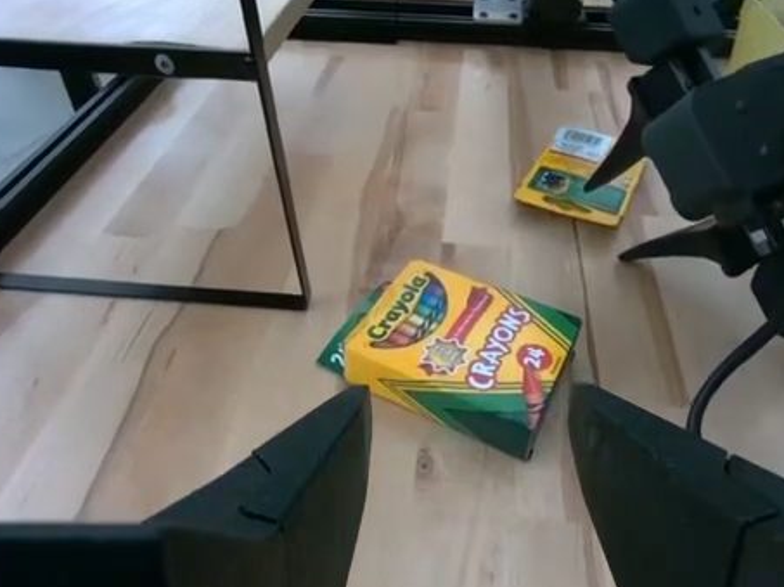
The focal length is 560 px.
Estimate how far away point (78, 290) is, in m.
0.33
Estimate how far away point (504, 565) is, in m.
0.22
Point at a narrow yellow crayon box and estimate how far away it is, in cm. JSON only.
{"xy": [457, 347], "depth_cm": 26.5}
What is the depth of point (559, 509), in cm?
23.6
